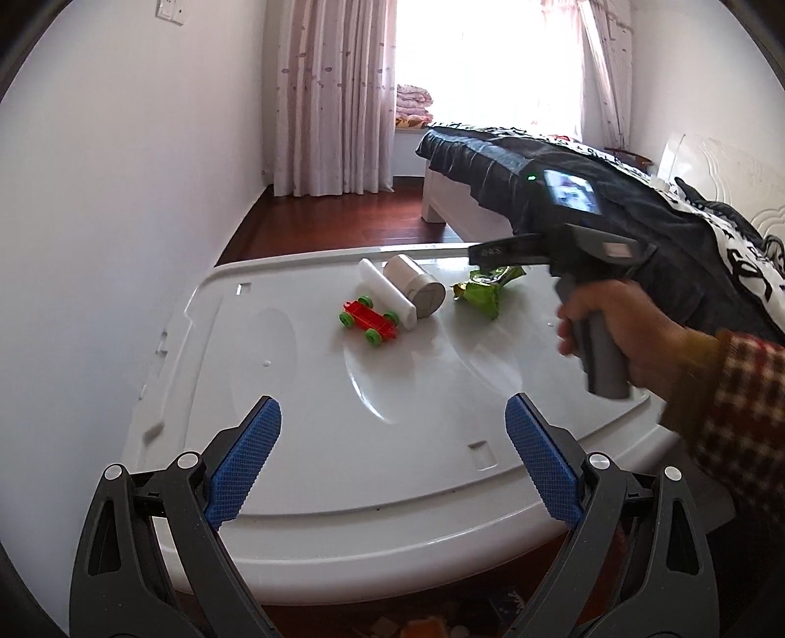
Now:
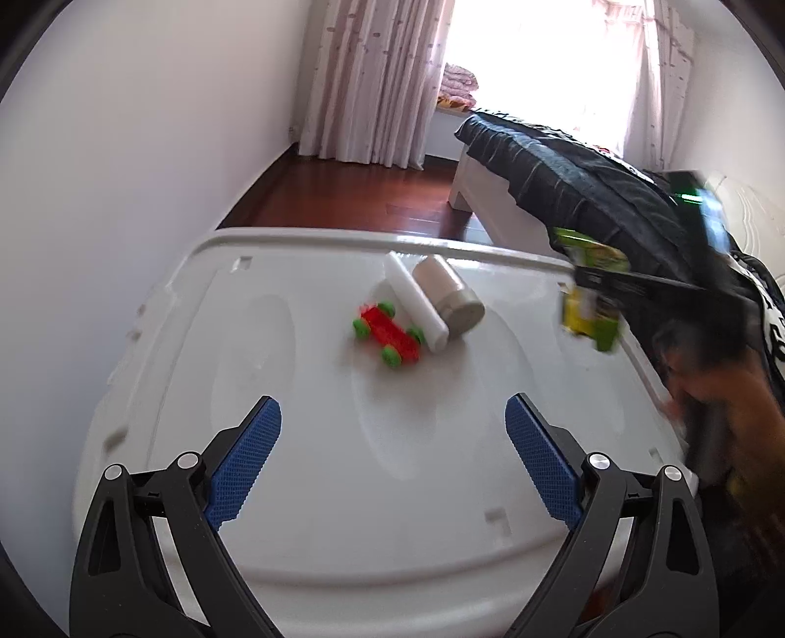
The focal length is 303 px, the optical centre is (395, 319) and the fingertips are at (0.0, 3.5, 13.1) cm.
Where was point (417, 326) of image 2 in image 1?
[391, 310]
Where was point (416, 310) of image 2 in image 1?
[388, 298]
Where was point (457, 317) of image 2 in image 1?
[422, 297]
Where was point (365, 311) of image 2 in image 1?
[348, 306]
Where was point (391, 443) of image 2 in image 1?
[381, 401]
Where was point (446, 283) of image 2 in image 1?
[409, 273]
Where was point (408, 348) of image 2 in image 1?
[386, 328]
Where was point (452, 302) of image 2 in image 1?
[415, 286]
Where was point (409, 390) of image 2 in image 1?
[391, 360]
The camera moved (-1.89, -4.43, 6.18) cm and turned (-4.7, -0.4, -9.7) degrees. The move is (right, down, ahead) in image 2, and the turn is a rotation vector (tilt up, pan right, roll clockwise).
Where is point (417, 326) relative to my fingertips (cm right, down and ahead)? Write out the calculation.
Same point in image 1: (391, 310)
Lens distortion: small
With the camera's turn undone = (391, 310) rotated by (4.7, 0.4, 9.7) degrees = (397, 285)
Disparity in y = 285 - 326 = -41 px
Pixels from centre = 285 - 319 = -34 px
Depth = (focal length * move down - pixels from centre * move ahead) / disparity = (303 * (-4.43) - (-34) * 6.18) / (-41) = (-1342.29 - (-210.12)) / (-41) = -1132.17 / (-41) = 27.6 cm
Right of the camera = (x - centre x) * depth / focal length = (417 - 395) * 27.6 / 303 = 2.0 cm
Down from the camera = (y - centre y) * depth / focal length = (326 - 319) * 27.6 / 303 = 0.6 cm
Offset = (right, down, depth) - fingertips = (2.0, 0.6, 27.6) - (0.0, 3.5, 13.1) = (2.0, -2.9, 14.5) cm
If I closed now, would that point be between the fingertips? no
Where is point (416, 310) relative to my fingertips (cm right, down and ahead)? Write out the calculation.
Same point in image 1: (388, 298)
Lens distortion: small
With the camera's turn undone = (388, 298) rotated by (4.7, 0.4, 9.7) degrees = (396, 272)
Disparity in y = 272 - 310 = -38 px
Pixels from centre = 272 - 319 = -47 px
Depth = (focal length * move down - pixels from centre * move ahead) / disparity = (303 * (-4.43) - (-47) * 6.18) / (-38) = (-1342.29 - (-290.46)) / (-38) = -1051.83 / (-38) = 27.7 cm
Right of the camera = (x - centre x) * depth / focal length = (416 - 395) * 27.7 / 303 = 1.9 cm
Down from the camera = (y - centre y) * depth / focal length = (310 - 319) * 27.7 / 303 = -0.8 cm
Offset = (right, down, depth) - fingertips = (1.9, -0.8, 27.7) - (0.0, 3.5, 13.1) = (1.9, -4.3, 14.6) cm
If I closed now, would that point be between the fingertips? no
